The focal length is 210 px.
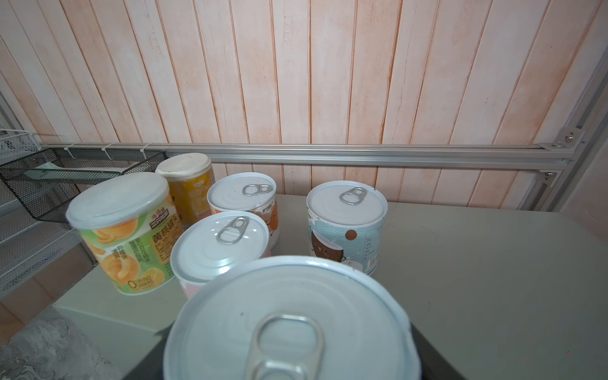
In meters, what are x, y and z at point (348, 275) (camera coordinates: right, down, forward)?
(0.024, 0.035, 0.088)

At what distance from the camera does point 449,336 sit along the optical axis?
15.8cm

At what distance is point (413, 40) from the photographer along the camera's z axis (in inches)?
13.34

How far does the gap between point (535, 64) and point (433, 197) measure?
241 millimetres

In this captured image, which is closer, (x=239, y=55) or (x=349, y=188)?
(x=349, y=188)

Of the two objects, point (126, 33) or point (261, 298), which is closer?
point (261, 298)

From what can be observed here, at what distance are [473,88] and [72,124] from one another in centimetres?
87.6

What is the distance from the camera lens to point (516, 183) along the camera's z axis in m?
0.400

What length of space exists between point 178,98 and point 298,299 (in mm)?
507

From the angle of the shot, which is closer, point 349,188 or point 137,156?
point 349,188

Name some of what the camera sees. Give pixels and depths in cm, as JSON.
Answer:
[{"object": "coconut can", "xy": [345, 227], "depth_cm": 17.5}]

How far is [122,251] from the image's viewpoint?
0.590ft

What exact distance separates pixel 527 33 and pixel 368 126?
0.237 m

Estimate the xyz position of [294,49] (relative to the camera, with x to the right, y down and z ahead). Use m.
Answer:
(0.009, -0.230, 0.382)

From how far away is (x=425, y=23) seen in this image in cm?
32.7

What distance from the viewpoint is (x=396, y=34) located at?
13.40 inches

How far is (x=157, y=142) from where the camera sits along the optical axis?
0.524 meters

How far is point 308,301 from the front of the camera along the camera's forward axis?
0.253 ft
